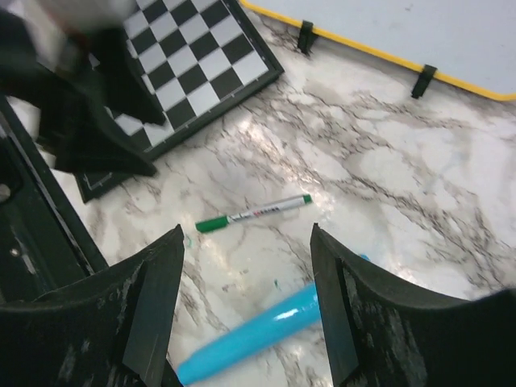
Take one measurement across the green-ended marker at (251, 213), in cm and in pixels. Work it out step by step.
Real size ≈ 14.2 cm
Edges: (197, 228), (311, 198)
Apparent size = √((311 - 197)² + (228 - 198)²) = 118 px
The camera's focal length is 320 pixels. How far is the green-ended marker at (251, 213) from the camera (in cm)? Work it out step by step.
Depth = focal length · real size / apparent size = 320 · 14.2 / 118 = 38.5 cm
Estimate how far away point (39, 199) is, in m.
0.478
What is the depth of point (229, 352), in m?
0.321
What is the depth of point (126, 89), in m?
0.294
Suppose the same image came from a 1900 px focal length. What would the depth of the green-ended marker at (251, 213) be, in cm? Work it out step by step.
Depth = focal length · real size / apparent size = 1900 · 14.2 / 118 = 228.6 cm
